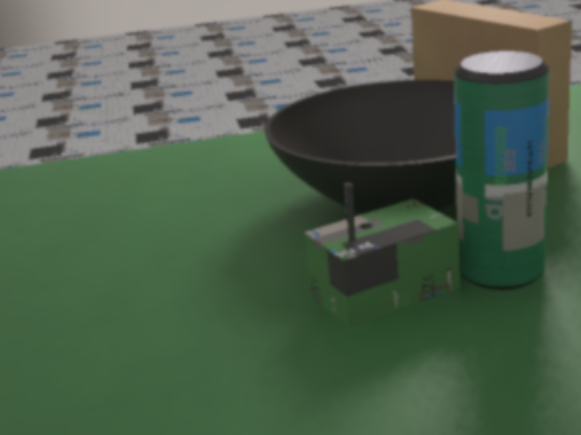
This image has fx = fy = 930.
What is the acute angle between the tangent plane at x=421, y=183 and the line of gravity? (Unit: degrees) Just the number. 34
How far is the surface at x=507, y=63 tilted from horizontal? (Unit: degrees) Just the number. 0
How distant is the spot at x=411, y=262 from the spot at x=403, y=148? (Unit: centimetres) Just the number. 22.4
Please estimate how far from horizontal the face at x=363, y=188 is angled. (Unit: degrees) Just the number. 54
